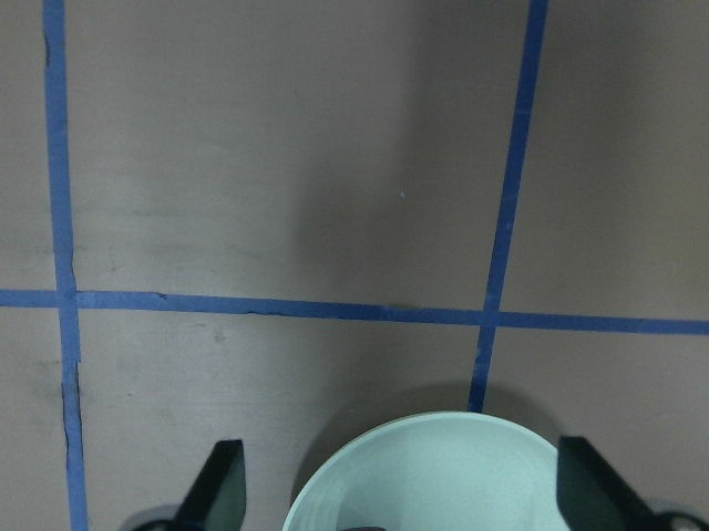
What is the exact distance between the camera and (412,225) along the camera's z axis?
289mm

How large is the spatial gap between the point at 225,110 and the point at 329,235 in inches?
3.33

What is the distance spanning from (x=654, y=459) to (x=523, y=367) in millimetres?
124

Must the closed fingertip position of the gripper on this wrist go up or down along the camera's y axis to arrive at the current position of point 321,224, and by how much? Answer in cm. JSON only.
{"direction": "up", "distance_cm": 8.1}

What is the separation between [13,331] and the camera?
0.919 ft

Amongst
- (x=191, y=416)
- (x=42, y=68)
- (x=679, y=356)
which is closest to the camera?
(x=42, y=68)

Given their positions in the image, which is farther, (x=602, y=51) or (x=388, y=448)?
(x=388, y=448)

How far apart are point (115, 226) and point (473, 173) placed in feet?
0.640

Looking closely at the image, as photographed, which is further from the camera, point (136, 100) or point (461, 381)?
point (461, 381)

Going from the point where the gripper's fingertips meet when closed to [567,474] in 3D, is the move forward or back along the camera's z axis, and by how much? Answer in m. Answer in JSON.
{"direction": "back", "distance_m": 0.023}

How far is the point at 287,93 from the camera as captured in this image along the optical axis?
10.40 inches

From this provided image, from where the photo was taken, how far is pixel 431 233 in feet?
0.955

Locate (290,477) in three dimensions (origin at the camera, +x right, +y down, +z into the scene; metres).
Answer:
(-0.042, 0.131, 0.321)

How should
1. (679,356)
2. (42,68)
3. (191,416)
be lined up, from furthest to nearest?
1. (679,356)
2. (191,416)
3. (42,68)

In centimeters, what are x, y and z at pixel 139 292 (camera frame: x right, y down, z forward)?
(-12.0, 1.4, 28.2)

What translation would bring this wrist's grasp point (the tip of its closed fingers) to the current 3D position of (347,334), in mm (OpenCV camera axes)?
(-18, -18, 141)

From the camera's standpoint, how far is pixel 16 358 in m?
0.284

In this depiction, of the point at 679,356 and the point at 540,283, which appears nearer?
the point at 540,283

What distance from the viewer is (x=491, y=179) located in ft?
0.941

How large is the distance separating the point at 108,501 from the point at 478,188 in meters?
0.290

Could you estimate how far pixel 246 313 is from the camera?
0.957ft

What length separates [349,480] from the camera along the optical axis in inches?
12.57

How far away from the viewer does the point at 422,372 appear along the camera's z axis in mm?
312

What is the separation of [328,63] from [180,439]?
0.231 metres

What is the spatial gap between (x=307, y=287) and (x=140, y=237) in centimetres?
9.3

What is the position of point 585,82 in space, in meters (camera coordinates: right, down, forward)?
(0.124, -0.101, 0.279)

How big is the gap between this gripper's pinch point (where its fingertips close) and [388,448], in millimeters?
166
